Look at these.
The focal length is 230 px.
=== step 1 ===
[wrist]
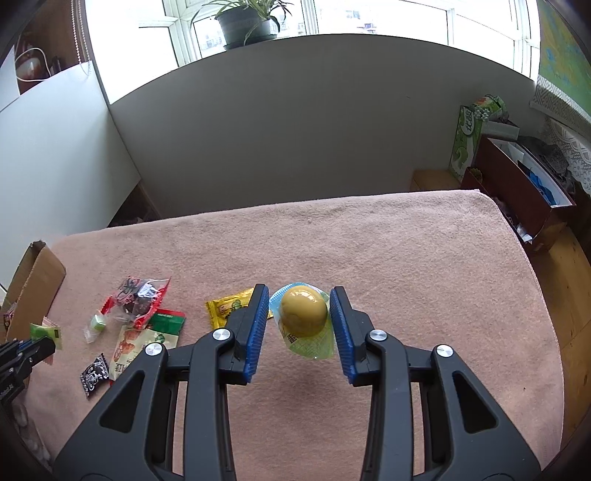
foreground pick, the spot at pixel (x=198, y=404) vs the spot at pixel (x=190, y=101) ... The spot at pixel (x=198, y=404)
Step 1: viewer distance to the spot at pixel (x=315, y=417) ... 10 centimeters
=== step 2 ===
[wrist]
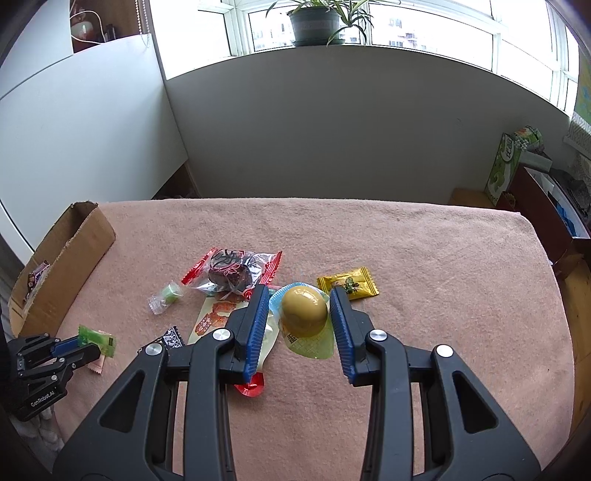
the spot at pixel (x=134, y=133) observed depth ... 49 centimeters
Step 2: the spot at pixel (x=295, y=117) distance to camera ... 60 centimeters
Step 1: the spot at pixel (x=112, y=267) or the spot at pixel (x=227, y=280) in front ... The spot at pixel (x=227, y=280)
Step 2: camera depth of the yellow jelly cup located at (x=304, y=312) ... 10 centimeters
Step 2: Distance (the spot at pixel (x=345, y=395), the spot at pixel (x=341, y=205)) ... 20 centimeters
